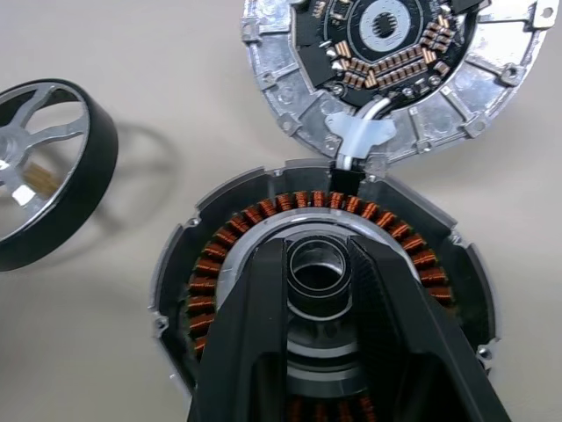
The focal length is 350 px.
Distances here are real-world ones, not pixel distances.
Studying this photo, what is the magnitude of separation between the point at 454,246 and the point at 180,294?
81 mm

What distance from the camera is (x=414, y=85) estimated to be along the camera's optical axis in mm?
113

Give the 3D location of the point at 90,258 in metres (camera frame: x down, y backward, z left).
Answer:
(0.019, -0.136, 0.074)

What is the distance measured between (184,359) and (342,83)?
0.322 ft

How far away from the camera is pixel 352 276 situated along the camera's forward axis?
91 mm

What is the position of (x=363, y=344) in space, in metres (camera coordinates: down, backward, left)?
(0.031, -0.081, -0.020)

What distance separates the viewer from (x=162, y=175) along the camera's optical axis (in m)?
0.161

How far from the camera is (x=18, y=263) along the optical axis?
0.390ft

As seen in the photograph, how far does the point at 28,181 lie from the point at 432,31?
0.149 meters

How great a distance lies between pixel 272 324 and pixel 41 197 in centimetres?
10.4

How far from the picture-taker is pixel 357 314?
0.278 ft

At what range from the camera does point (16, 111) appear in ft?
0.487

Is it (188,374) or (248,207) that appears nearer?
(188,374)

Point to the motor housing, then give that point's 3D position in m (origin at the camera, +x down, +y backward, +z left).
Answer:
(219, 265), at (0.016, -0.104, 0.017)

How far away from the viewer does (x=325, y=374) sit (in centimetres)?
8.3

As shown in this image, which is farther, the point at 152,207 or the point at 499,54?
the point at 152,207

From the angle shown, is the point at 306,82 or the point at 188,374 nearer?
the point at 188,374

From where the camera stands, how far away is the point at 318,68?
116mm
